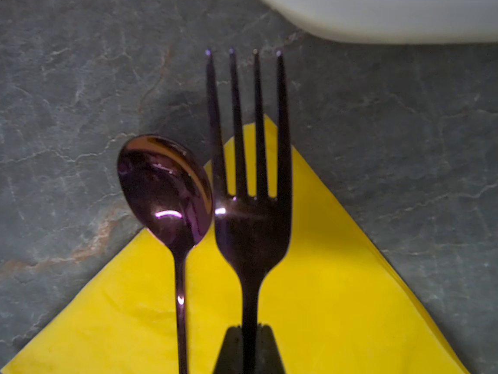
In standard image pixel coordinates, would the check x(the fork at (251, 232)) < x(the spoon at (166, 191)) pass? Answer: No
If I'm facing the camera, should I look to my right or left of the spoon at (166, 191) to find the fork at (251, 232)? Answer: Left
